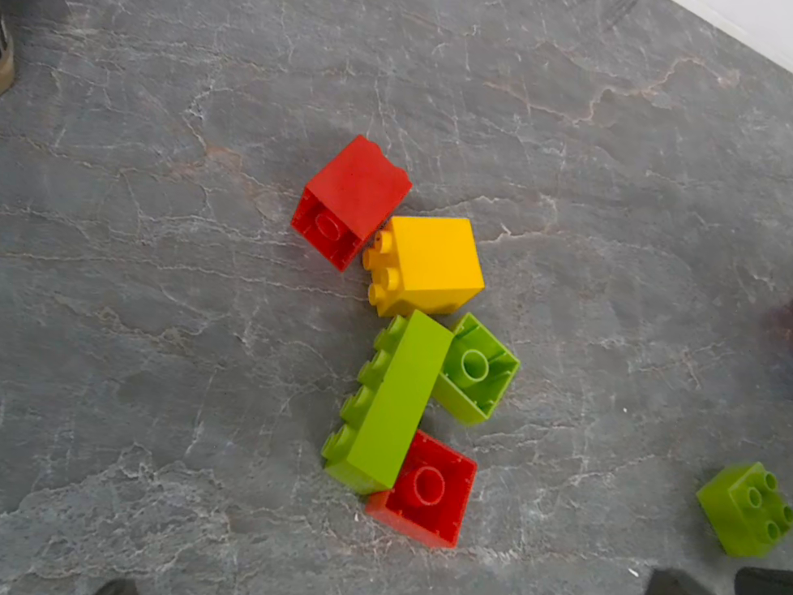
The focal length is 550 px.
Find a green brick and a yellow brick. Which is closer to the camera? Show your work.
Green brick: pixel (368, 446), depth ≈ 19.4 cm
Yellow brick: pixel (422, 256), depth ≈ 23.0 cm
Compare the depths: 19.4 < 23.0
Closer: green brick
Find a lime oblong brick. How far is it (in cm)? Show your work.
Position in the image: (752, 516)
Edges: (714, 528), (779, 493)
Size in the image = √((779 - 714)² + (528 - 493)²) = 74 px
Physical size ≈ 3.7 cm
Distance = focal length × physical size / size in the image = 550 × 3.7 / 74 = 27.5 cm
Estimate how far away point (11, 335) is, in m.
0.191
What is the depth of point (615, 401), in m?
0.282
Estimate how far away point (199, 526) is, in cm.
19.3
